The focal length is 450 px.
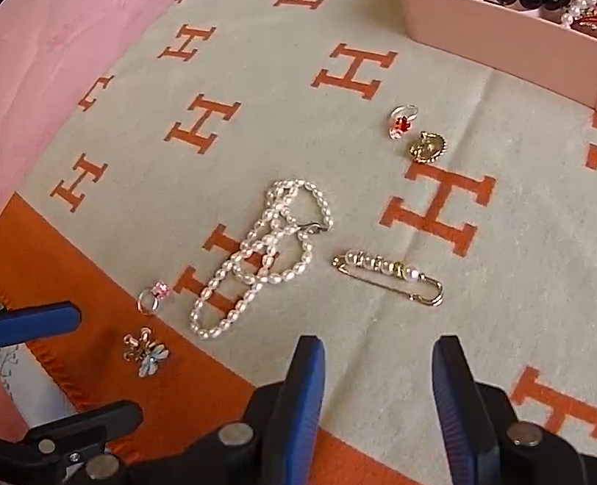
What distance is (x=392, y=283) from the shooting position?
199 mm

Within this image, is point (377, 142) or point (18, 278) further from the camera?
point (18, 278)

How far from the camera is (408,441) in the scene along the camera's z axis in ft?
0.544

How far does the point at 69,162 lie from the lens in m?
0.342

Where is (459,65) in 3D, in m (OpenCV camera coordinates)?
(0.095, -0.109, 0.245)

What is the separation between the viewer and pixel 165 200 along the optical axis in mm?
275

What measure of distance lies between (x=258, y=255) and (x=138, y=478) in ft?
0.544

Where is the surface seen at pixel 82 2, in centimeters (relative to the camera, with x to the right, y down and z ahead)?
(-55.1, -56.4, 89.2)

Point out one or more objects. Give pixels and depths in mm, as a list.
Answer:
- pink tray (531, 49): 202 mm

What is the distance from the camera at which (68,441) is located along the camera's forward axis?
0.152 meters

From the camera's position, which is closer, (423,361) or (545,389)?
(545,389)

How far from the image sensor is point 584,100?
0.200m

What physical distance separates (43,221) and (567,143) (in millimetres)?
366

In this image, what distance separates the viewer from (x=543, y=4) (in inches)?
8.55

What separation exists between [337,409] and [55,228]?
0.829 feet

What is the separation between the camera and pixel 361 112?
0.829ft

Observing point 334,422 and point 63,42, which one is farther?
point 63,42

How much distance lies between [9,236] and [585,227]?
41.5 centimetres
